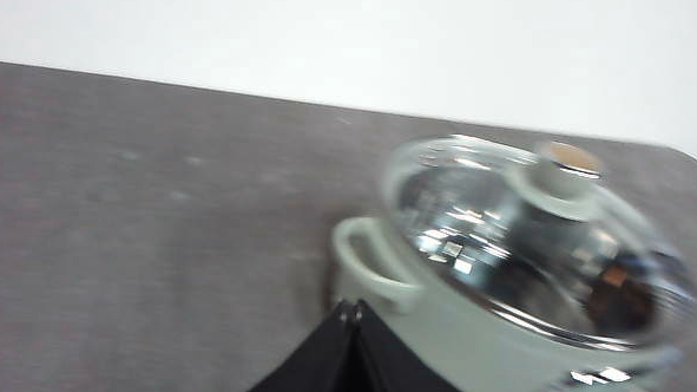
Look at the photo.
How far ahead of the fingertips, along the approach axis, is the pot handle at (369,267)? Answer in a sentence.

The pot handle at (369,267) lies ahead of the gripper tips, along the gripper axis, by 0.191 m.

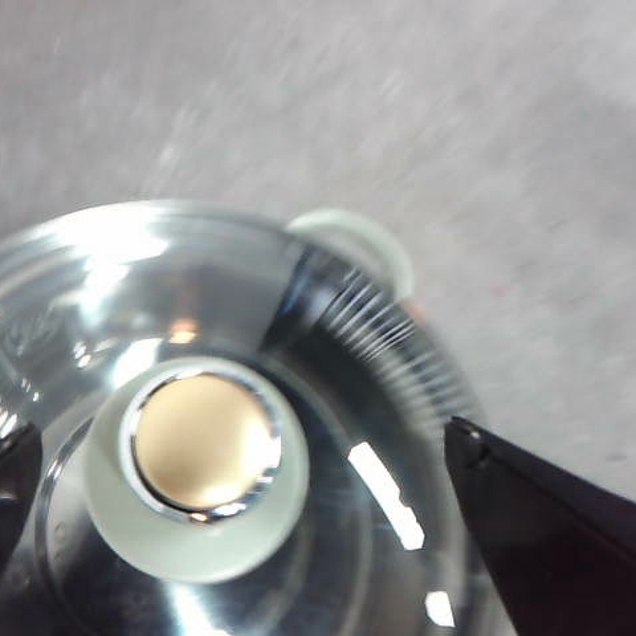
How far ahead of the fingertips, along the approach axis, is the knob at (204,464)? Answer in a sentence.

The knob at (204,464) lies ahead of the gripper tips, along the gripper axis, by 0.029 m.

